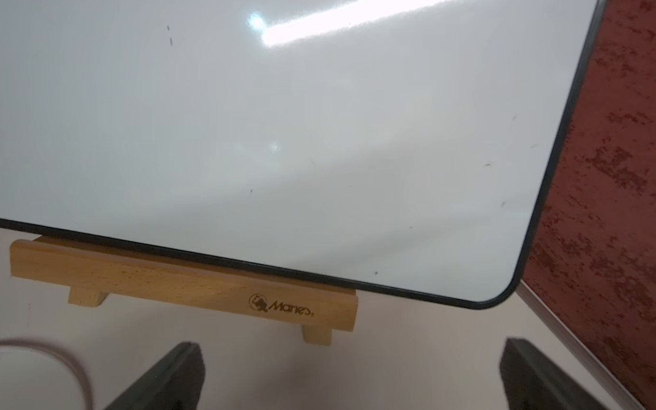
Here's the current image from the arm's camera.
1. What's the distance from my viewpoint to the whiteboard @ (241, 70)? Reply in plain English.
Its depth is about 6.6 in.
2. Could you estimate how far the point at (158, 347) is from the camera? Reply in plain English.
The point at (158, 347) sits about 8.6 in away.
3. How far is it from the wooden stand @ (173, 278) over to the whiteboard @ (241, 70)? Reply in plain English.
4.4 in or so.
4. How far into the scene is the wooden stand @ (173, 278), counting from the camera? Reply in plain English.
Roughly 7.3 in.
